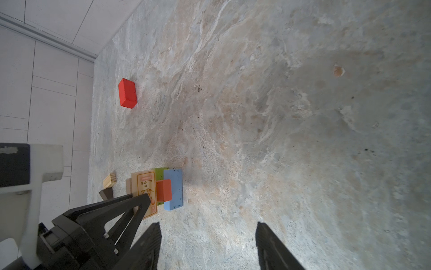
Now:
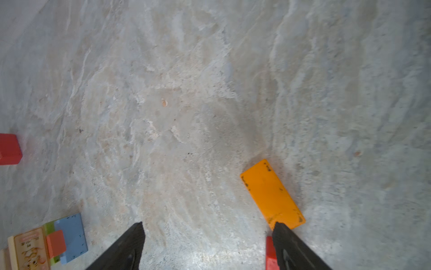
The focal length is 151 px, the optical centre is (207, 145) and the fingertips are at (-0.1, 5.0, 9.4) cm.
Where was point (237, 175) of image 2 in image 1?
out of view
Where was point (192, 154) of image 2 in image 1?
[373, 152]
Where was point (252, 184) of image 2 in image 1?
out of view
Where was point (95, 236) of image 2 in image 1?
[193, 196]
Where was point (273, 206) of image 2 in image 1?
out of view
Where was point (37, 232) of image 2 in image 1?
[151, 176]
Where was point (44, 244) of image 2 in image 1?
[155, 188]
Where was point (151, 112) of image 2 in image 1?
[308, 81]
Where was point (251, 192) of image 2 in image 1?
out of view
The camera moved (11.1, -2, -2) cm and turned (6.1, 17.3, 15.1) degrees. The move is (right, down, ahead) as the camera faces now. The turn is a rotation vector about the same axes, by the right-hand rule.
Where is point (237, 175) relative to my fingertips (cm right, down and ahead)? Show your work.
Same point in image 1: out of view, so can't triangulate
Estimated depth ≈ 16.0 cm
Right of the camera ≈ 3.2 cm
Down from the camera ≈ 2.9 cm
From the fingertips = (right, down, depth) - fingertips = (3.2, 2.9, 16.0) - (-0.1, 5.0, 9.4) = (3.3, -2.1, 6.6) cm
Between the fingers? no
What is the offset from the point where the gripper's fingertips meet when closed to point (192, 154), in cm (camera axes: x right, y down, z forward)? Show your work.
Same point in image 1: (373, 152)
Lens distortion: small
Without the rotation = (373, 152) rotated by (-6.1, -17.3, -15.1) degrees = (295, 136)
Shift in x = 295 - 192 = 103 px
Pixels from centre = 295 - 207 = 88 px
Depth = (focal length · move right - pixels from centre · move ahead) / shift = (151 · 11.1 - 88 · (-2)) / 103 = (1676.1 - (-176)) / 103 = 1852.1 / 103 = 18.0 cm
Right of the camera = (x - centre x) · depth / focal length = (192 - 207) · 18.0 / 151 = -1.8 cm
Down from the camera = (y - centre y) · depth / focal length = (154 - 145) · 18.0 / 151 = 1.1 cm
From the fingertips = (right, down, depth) - fingertips = (-1.8, 1.1, 18.0) - (-0.1, 5.0, 9.4) = (-1.7, -3.9, 8.6) cm
Between the fingers? no
